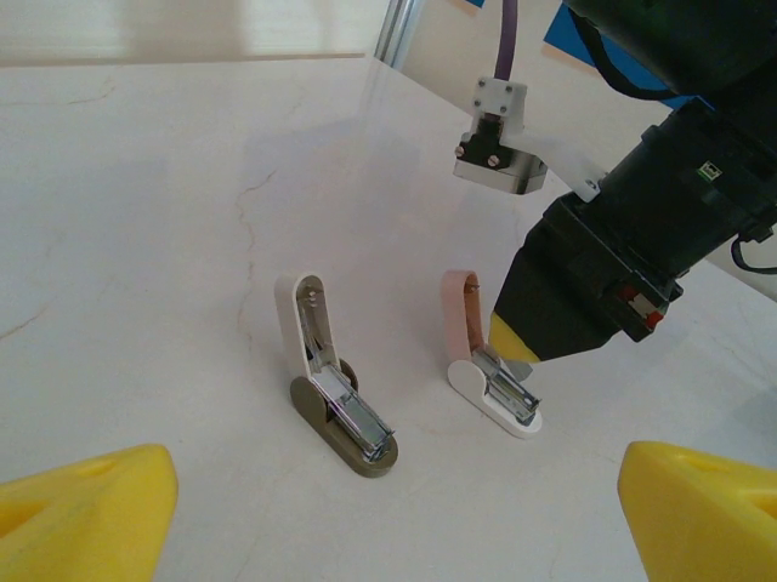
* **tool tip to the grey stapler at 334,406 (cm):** 15.5
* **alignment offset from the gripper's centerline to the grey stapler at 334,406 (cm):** left: 3.0, then down: 8.7
